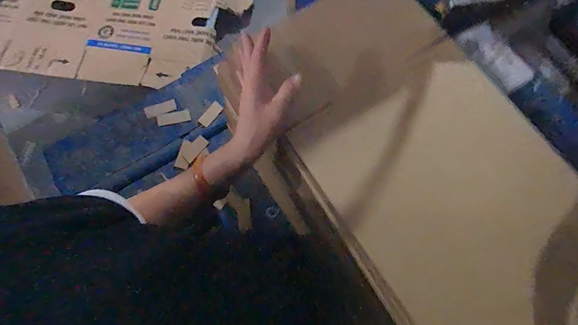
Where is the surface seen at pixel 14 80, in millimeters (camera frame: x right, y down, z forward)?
(-1119, -334, 1212)

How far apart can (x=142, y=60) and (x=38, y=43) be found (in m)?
0.38

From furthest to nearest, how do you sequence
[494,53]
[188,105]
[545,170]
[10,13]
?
[10,13] > [188,105] > [494,53] > [545,170]

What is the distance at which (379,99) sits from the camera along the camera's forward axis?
0.41 metres

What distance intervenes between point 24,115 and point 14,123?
1.68 inches

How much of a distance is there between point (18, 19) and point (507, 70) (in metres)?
1.64

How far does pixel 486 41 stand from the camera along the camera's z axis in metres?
0.42

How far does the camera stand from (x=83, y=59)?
119.8 cm

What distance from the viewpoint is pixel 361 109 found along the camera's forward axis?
1.323 feet

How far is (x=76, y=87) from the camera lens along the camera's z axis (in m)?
1.24

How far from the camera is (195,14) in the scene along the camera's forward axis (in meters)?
1.29

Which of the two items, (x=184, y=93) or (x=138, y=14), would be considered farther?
(x=138, y=14)

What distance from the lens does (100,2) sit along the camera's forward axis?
1289mm

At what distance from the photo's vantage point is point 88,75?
1225mm

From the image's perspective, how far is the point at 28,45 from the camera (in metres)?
1.15

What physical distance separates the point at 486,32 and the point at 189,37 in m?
1.18

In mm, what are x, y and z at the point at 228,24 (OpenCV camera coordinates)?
(-264, -605, 1308)

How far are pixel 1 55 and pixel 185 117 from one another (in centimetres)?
92.4

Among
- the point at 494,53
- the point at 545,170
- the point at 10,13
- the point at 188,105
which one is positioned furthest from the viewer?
the point at 10,13

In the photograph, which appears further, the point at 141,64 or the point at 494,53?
the point at 141,64

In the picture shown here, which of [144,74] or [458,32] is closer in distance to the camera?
[458,32]

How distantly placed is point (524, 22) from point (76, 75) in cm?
145.0

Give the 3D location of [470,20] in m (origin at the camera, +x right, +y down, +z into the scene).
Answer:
(0.254, -0.198, 0.416)
